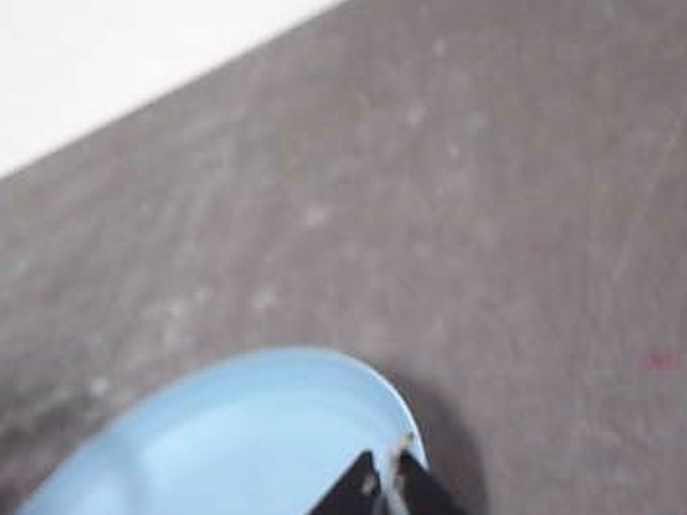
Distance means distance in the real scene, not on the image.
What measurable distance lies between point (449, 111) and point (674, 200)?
18.6 cm

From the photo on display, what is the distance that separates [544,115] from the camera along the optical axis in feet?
1.451

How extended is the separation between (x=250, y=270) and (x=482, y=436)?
0.212 meters

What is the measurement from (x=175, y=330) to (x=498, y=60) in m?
0.243

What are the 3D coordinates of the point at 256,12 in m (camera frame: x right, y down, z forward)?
(-0.076, -0.215, 0.788)

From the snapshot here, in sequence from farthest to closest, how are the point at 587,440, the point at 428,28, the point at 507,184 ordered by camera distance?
the point at 428,28, the point at 507,184, the point at 587,440

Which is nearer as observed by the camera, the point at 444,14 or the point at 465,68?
the point at 465,68

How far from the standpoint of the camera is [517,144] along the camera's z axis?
434 mm

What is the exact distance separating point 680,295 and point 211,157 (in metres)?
0.407

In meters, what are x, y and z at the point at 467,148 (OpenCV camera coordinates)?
(0.065, -0.057, 0.457)

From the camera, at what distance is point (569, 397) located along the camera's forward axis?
0.291 m

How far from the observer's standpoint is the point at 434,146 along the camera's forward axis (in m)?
0.478

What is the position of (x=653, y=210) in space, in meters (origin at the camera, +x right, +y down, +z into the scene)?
(0.123, -0.019, 0.343)

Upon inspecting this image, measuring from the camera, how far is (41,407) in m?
0.478

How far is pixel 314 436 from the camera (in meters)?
0.337

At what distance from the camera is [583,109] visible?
426 millimetres

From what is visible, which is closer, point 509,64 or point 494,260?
point 494,260

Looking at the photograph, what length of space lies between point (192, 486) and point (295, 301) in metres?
0.110

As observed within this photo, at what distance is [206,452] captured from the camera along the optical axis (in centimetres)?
36.4

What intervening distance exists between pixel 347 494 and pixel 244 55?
28.16 inches

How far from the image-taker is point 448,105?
1.665 ft

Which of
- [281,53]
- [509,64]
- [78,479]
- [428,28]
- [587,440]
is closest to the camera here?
[587,440]

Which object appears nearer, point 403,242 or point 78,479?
point 78,479
